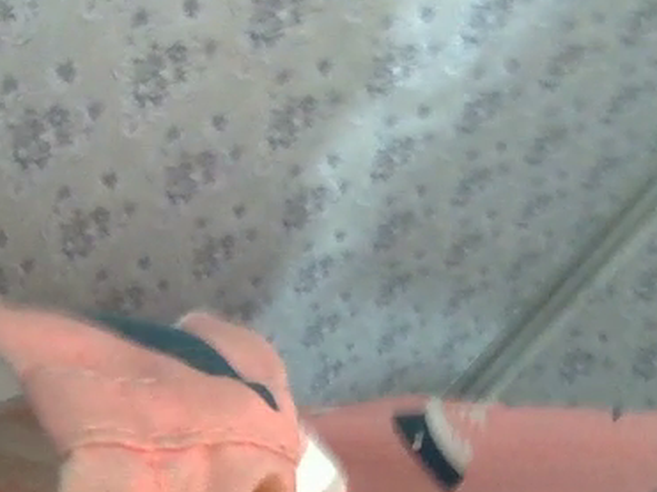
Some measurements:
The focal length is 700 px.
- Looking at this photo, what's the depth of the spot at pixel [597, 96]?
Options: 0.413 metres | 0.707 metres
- 0.707 metres
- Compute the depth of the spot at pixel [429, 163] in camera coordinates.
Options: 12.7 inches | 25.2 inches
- 25.2 inches
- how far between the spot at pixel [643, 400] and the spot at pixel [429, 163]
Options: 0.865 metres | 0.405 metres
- 0.405 metres
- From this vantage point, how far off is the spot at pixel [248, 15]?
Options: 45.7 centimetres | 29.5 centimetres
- 45.7 centimetres
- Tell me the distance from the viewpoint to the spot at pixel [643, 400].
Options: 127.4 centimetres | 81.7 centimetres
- 81.7 centimetres
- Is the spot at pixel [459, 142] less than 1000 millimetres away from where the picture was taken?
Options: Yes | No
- Yes
